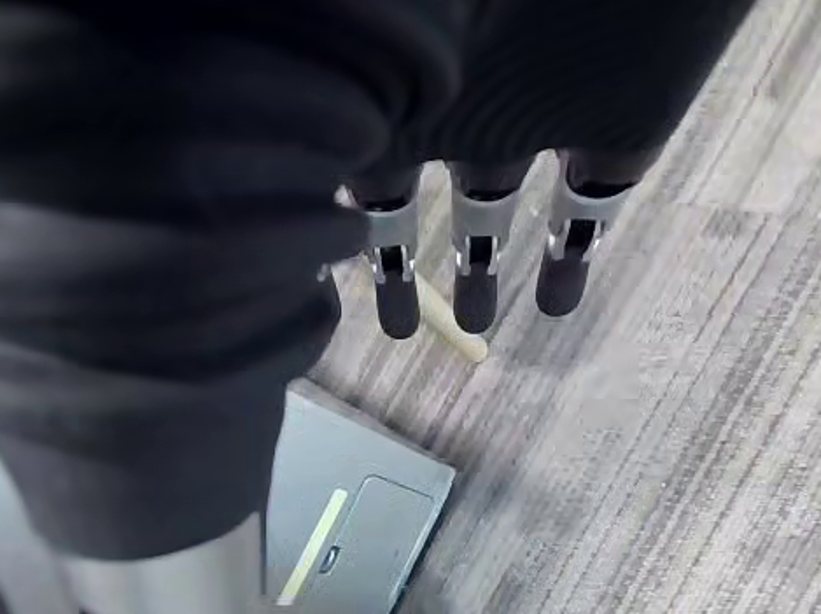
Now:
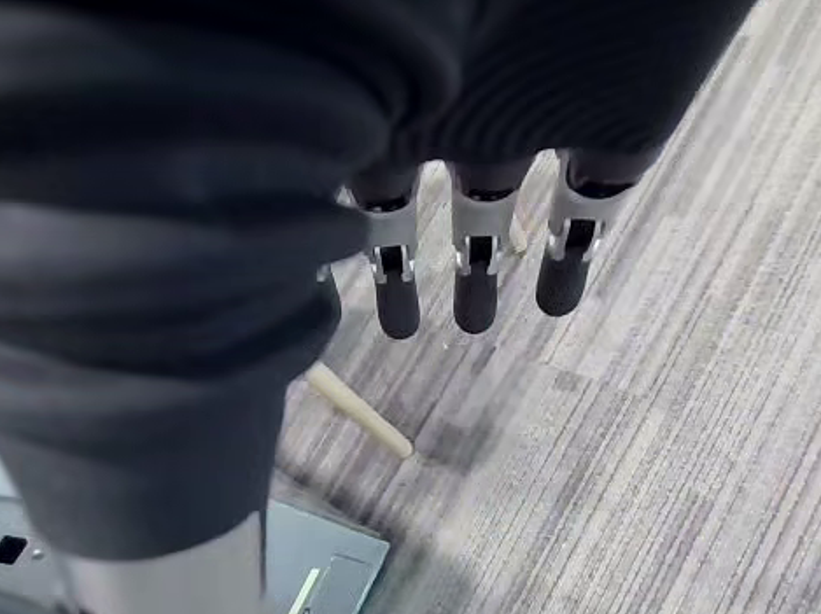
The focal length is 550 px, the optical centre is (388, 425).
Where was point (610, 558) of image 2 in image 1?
[812, 481]
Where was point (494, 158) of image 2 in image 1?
on the gripper
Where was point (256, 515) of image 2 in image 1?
on the gripper
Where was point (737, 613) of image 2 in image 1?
out of view
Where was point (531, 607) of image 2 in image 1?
[673, 559]
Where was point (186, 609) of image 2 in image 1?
on the gripper
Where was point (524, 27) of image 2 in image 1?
on the gripper
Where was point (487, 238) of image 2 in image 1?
on the gripper
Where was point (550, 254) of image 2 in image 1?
on the gripper
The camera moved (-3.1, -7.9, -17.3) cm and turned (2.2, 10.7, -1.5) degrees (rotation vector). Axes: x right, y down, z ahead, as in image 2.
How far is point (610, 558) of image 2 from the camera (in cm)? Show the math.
Match in image 1: (812, 481)
Lens distortion: small
With the camera's turn undone = (812, 481) rotated by (-2.2, -10.7, 1.5) degrees = (667, 504)
Shift in x = 667 - 610 = 57 px
Pixels from centre = 667 - 388 = 279 px
Depth = (focal length * move right - pixels from centre * move ahead) / shift = (550 * (-3.1) - 279 * (-17.3)) / 57 = (-1705 - (-4826.7)) / 57 = 3121.7 / 57 = 54.8 cm
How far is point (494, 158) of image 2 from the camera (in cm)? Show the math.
Match in image 1: it moves with the camera, so can't triangulate
Estimated depth: about 8.9 cm
